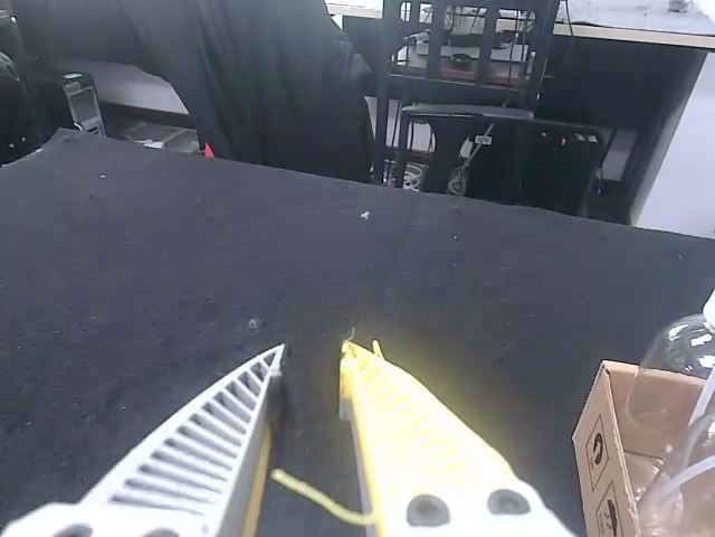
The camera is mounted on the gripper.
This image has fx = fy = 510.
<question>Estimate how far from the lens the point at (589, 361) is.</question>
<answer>Approx. 291 millimeters.</answer>
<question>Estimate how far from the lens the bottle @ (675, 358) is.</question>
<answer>Approx. 199 millimeters.</answer>
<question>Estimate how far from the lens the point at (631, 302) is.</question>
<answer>Approx. 334 millimeters.</answer>
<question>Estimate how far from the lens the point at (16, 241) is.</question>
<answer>Approx. 383 millimeters.</answer>
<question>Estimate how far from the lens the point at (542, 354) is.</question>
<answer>Approx. 295 millimeters.</answer>
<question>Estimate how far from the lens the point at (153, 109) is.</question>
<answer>Approx. 2078 millimeters.</answer>
